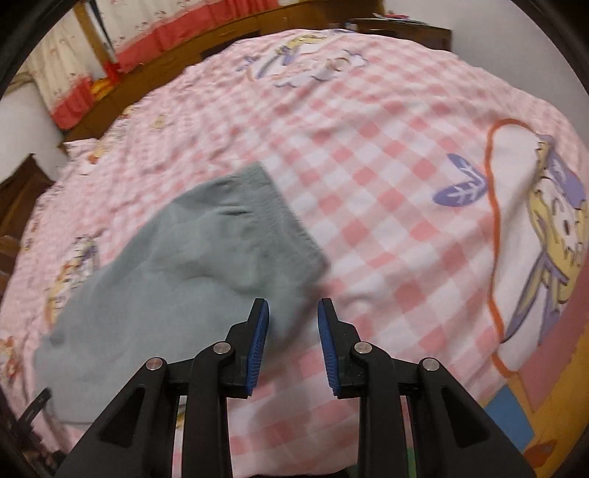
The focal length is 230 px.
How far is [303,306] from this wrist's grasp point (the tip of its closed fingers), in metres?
0.008

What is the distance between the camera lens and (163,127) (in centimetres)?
39.8

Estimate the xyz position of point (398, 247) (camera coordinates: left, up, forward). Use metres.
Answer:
(-0.068, 0.000, 0.138)

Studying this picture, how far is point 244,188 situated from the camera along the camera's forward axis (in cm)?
18.7

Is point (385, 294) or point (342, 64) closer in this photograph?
point (385, 294)

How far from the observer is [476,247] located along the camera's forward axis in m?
0.111

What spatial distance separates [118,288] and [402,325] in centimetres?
25.4

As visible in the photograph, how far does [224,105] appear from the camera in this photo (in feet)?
1.142

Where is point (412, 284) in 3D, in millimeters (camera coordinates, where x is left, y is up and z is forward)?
(-70, -22, 121)

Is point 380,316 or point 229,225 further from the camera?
point 229,225

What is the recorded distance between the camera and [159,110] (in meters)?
0.433

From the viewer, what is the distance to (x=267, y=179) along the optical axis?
0.192m

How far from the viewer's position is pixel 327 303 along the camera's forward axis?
113 millimetres

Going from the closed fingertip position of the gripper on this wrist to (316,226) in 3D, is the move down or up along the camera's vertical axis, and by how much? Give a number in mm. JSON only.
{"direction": "up", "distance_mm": 53}

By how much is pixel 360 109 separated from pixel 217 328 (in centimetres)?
23.5

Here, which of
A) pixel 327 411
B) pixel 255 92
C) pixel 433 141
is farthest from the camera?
pixel 255 92

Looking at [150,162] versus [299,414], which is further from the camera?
[150,162]

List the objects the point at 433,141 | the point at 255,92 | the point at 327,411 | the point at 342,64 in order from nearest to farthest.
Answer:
the point at 327,411
the point at 433,141
the point at 342,64
the point at 255,92

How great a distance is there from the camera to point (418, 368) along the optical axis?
66mm

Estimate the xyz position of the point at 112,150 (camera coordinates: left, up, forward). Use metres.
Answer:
(0.522, 0.276, 0.444)

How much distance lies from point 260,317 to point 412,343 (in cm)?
8.7

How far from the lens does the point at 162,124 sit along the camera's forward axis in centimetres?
40.6

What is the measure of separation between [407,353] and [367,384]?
0.066 meters

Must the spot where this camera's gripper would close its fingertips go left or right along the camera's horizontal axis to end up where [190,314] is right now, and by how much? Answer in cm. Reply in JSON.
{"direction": "left", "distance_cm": 7.7}

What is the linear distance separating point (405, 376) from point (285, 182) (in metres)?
0.183

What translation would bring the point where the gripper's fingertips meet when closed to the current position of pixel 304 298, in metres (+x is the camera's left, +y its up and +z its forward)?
(-0.005, 0.005, 0.008)

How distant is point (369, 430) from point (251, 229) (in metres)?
0.145
